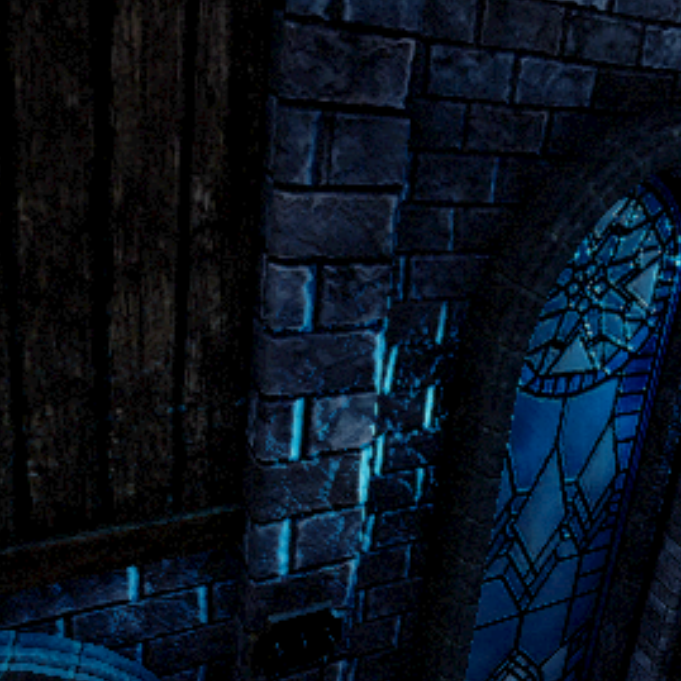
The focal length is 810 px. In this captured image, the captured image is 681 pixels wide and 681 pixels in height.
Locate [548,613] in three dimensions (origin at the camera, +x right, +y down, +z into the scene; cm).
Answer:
(122, 158, 463)

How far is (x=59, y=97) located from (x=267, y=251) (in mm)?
706

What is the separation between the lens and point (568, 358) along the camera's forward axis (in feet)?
12.8

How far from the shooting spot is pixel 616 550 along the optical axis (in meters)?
4.66

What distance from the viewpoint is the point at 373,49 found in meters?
2.45

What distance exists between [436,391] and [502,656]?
7.35 ft

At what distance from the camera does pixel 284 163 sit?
2.51 metres

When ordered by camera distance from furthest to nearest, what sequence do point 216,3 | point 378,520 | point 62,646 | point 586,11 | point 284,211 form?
point 378,520, point 62,646, point 586,11, point 284,211, point 216,3

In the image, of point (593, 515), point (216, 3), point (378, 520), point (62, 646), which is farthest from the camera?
point (593, 515)

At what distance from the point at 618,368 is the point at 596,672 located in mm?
2165

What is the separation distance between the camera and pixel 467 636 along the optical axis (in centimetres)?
336

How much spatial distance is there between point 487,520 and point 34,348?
5.53 feet

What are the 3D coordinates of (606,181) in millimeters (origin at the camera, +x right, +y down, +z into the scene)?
(951, -574, 2747)

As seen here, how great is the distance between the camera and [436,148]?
8.97 feet

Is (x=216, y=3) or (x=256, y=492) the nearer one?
(x=216, y=3)

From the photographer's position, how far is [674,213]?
3794 millimetres

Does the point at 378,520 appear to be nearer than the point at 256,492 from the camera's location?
No

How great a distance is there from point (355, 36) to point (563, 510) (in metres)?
2.90

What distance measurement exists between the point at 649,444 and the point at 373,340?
230 centimetres

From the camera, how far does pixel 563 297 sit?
3733 mm

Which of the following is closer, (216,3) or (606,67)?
(216,3)

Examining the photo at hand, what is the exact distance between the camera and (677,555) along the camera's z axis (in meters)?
4.27

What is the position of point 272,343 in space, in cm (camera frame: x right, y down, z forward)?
(-20, 0, 274)
